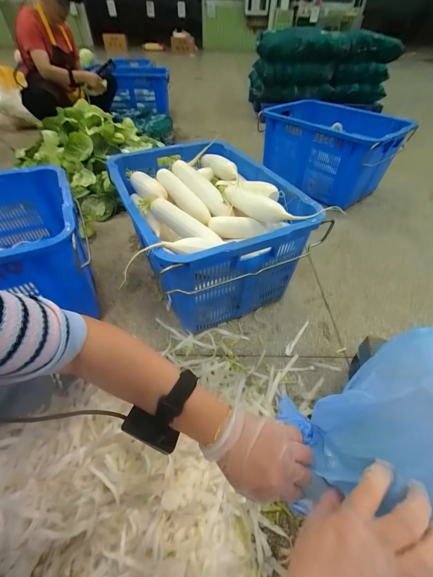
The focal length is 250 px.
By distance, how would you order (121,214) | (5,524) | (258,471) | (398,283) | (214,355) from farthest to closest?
(121,214), (398,283), (214,355), (5,524), (258,471)

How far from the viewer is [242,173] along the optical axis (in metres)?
1.012

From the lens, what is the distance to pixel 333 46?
2003 mm

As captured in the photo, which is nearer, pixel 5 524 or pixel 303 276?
pixel 5 524

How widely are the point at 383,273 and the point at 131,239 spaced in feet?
3.741

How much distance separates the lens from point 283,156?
139.9 centimetres

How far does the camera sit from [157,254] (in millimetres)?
565

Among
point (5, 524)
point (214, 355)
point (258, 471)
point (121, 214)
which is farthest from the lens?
point (121, 214)

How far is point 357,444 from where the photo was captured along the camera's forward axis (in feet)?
0.916

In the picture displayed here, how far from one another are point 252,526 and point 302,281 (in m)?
0.763

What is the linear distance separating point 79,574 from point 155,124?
2416mm

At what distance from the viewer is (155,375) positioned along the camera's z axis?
0.297 meters

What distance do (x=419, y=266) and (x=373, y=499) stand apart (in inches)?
46.39

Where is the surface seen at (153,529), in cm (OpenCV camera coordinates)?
(-11.8, 45.3, 47.6)

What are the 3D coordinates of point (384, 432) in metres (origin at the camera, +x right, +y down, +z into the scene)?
(0.171, 0.146, 0.258)

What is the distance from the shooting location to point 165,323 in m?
0.901

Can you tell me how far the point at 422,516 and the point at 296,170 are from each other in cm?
151.3

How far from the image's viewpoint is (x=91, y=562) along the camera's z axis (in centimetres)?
47.6

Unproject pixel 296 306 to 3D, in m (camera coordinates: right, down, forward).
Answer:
(0.298, 0.068, 0.941)

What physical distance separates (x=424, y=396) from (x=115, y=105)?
9.632ft

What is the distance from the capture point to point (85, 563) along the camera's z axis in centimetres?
47.5

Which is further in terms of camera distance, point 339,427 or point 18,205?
point 18,205

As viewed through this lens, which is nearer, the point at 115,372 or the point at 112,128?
the point at 115,372
